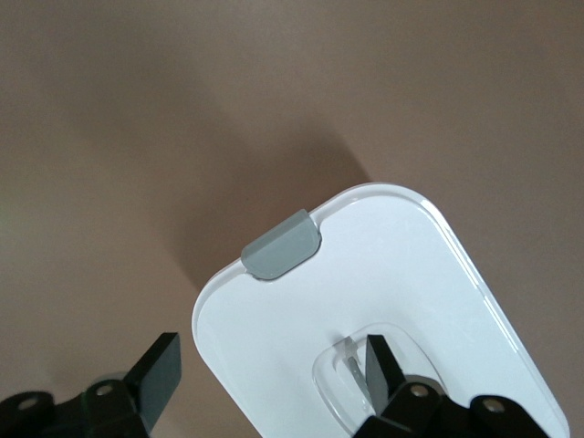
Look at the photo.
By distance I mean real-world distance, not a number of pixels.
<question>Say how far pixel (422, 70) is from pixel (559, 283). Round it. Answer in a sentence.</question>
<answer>Taking depth into account, pixel (422, 70) and pixel (559, 283) are 0.31 m apart.</answer>
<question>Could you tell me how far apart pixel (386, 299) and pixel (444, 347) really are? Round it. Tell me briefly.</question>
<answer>The 3D distance between pixel (386, 299) and pixel (444, 347) comes to 0.07 m.</answer>
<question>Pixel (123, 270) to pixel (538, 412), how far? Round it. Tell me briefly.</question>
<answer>The 3D distance between pixel (123, 270) and pixel (538, 412) comes to 0.47 m.</answer>
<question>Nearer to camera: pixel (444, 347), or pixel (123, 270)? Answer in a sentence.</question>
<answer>Between pixel (444, 347) and pixel (123, 270), the one that comes first in depth is pixel (444, 347).</answer>
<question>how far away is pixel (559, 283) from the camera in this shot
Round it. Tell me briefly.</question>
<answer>The distance between the lens and pixel (559, 283) is 0.43 m.</answer>
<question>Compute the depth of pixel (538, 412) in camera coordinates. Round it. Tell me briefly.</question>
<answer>Pixel (538, 412) lies at roughly 0.30 m from the camera.</answer>
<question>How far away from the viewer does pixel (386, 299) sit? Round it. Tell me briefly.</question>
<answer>Pixel (386, 299) is at a depth of 0.28 m.</answer>
